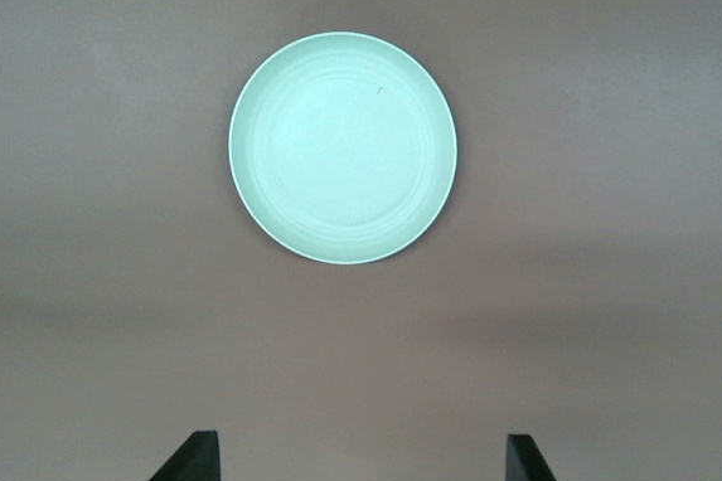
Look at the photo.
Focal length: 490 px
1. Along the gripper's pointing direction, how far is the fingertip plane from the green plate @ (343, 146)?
Around 36.0 cm to go.
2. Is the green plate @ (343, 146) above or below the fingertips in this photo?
In the photo, the green plate @ (343, 146) is above the fingertips.
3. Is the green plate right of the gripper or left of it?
Going by the photo, left.
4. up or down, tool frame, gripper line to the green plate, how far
Estimate: 14.4 cm up.
